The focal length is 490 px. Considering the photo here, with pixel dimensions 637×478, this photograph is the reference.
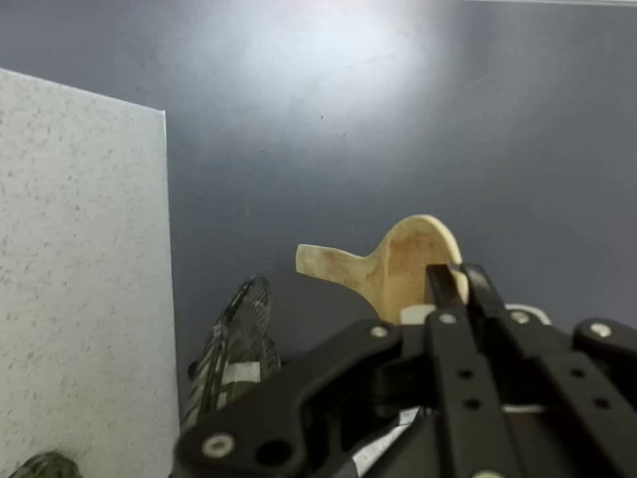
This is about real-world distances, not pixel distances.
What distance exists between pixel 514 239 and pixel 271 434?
467 mm

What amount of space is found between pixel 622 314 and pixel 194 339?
0.466 m

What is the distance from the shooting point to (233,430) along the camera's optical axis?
0.292 feet

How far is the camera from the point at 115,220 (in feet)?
1.254

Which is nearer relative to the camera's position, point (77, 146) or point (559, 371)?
point (559, 371)

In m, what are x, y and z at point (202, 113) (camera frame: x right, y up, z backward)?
(-0.112, 0.123, -0.490)

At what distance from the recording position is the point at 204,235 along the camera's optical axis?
509 millimetres

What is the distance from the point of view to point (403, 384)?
0.122 m

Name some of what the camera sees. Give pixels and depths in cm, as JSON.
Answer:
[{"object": "wooden spoon", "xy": [409, 269], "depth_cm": 19.8}]

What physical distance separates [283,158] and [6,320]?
0.958 ft

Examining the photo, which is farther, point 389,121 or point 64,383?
point 389,121

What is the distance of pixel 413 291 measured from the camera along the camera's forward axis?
0.199m

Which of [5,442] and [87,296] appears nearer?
[5,442]

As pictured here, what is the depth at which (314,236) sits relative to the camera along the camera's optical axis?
1.660ft

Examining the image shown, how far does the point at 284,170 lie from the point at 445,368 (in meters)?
0.416

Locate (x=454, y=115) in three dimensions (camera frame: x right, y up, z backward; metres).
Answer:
(0.138, 0.125, -0.483)

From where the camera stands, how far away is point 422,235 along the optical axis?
18.7 centimetres

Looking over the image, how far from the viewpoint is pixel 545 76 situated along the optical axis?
47.5 cm
